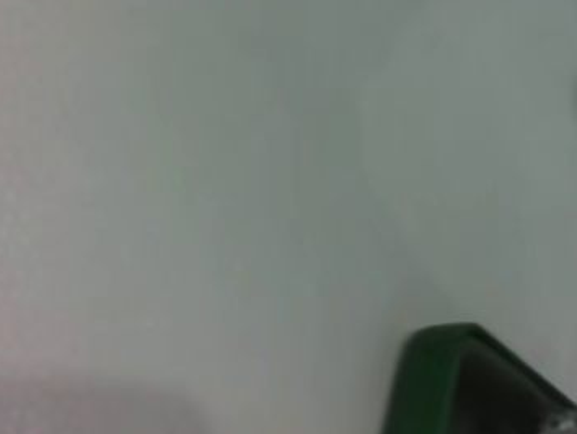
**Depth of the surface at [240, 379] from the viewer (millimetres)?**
It's roughly 175 millimetres from the lens.

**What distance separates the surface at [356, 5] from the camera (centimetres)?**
The depth is 21.4 centimetres.

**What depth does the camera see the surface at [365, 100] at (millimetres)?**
Close to 212 millimetres.

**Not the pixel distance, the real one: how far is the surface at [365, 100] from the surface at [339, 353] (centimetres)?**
About 5.5 centimetres, straight-line.

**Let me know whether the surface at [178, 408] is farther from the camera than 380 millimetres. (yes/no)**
No.

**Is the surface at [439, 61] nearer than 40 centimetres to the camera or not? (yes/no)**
Yes.

